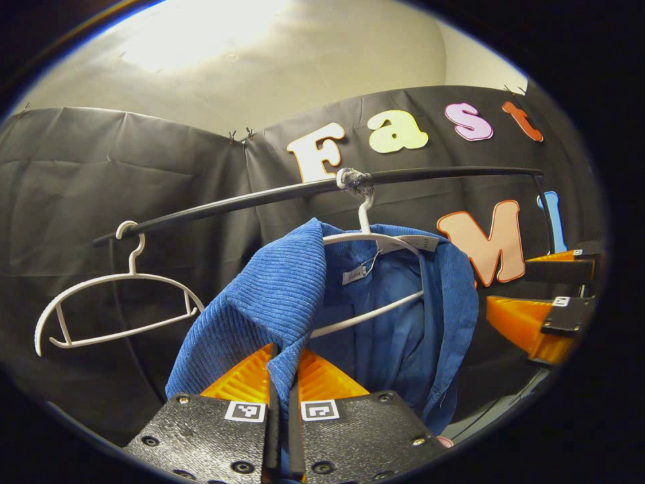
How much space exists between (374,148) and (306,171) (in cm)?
29.0

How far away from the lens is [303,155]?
2.742 feet

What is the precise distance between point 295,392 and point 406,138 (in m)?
0.826

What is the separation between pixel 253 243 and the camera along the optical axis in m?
0.837

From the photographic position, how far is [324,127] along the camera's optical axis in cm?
80.2

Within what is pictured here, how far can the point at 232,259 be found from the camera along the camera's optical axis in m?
0.746

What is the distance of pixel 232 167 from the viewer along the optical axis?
895 millimetres

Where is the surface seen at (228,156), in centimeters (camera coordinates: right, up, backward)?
(-43.8, 47.7, -88.9)

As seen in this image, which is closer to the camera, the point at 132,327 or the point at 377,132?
the point at 132,327

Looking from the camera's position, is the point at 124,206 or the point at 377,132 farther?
the point at 377,132

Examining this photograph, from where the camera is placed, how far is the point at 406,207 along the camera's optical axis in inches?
25.48

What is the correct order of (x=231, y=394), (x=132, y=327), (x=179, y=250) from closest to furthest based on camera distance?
(x=231, y=394)
(x=132, y=327)
(x=179, y=250)

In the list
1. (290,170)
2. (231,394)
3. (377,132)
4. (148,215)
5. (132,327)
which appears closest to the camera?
(231,394)

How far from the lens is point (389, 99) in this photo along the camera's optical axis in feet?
2.236

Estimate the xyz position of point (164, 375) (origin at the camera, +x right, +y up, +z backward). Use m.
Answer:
(-0.435, -0.454, -0.383)

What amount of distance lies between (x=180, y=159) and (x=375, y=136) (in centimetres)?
75.2

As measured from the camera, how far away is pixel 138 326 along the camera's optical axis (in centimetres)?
37.8

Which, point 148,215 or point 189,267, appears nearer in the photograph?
point 148,215

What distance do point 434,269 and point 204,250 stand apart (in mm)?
693

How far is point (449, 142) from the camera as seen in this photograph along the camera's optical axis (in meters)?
0.581

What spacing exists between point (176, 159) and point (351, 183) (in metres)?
0.756

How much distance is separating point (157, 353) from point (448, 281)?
702 millimetres

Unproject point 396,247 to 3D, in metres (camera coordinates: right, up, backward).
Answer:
(0.094, -0.007, -0.262)
